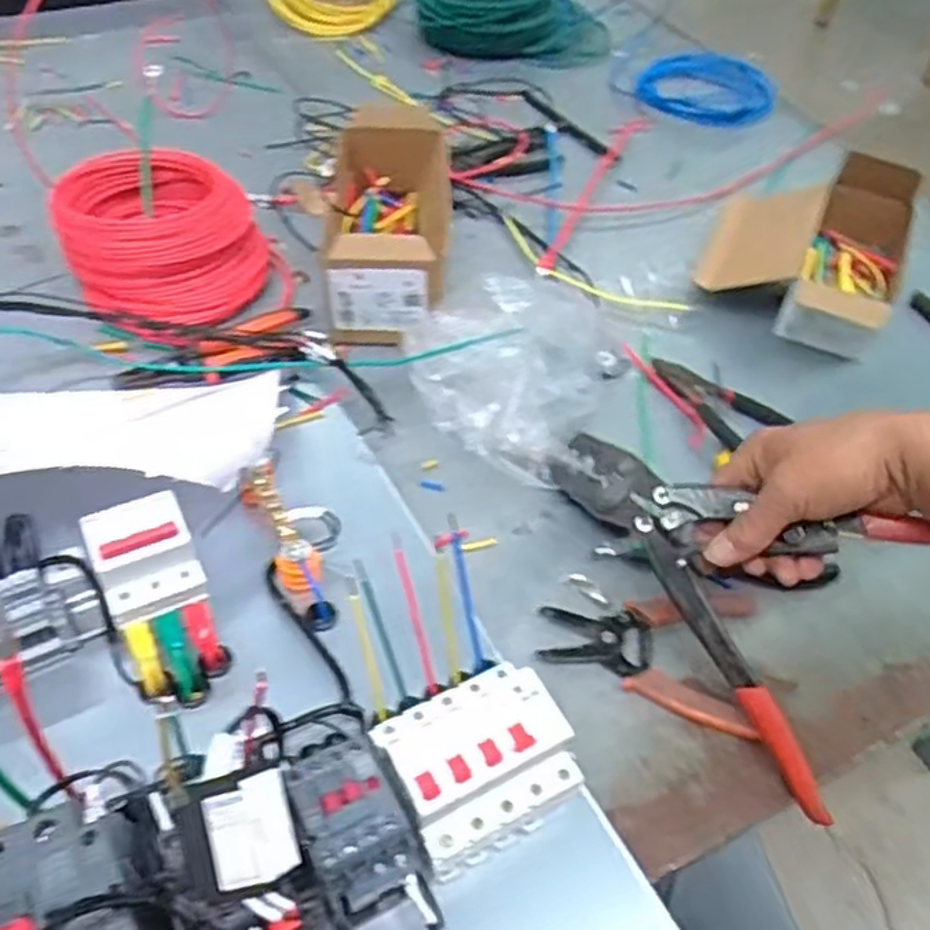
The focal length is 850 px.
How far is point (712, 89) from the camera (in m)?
1.10
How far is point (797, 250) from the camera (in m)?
0.77
